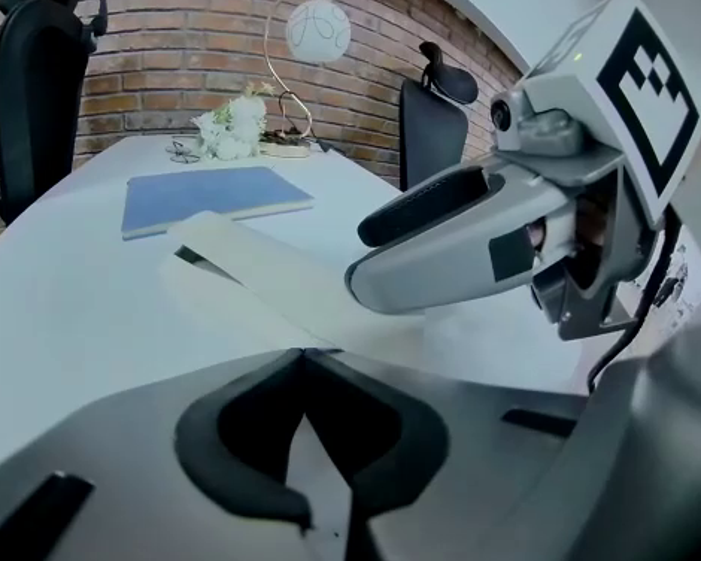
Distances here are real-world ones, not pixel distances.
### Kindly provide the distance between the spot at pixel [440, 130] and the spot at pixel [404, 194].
~77.7 cm

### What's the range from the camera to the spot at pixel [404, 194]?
~16.5 cm

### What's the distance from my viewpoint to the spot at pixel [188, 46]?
~30.3 cm

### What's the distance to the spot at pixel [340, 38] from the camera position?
~28.4 cm

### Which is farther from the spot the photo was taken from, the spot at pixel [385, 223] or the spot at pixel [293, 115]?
The spot at pixel [293, 115]

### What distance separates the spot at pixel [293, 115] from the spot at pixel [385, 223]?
~69.0 cm

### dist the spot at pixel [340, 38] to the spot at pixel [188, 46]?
~45.0 cm

